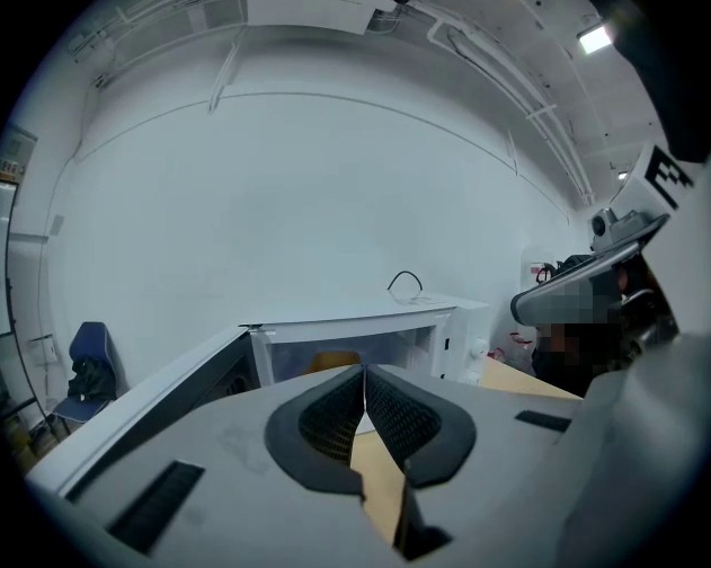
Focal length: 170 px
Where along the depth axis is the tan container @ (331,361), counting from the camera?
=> Depth: 0.403 meters.
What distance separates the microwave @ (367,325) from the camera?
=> About 0.236 meters from the camera.
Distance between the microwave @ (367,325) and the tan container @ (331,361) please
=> That's roughly 0.228 meters.
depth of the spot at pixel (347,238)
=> I'd say 0.768 meters.
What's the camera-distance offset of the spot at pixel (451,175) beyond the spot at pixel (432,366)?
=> 0.630 meters, approximately.
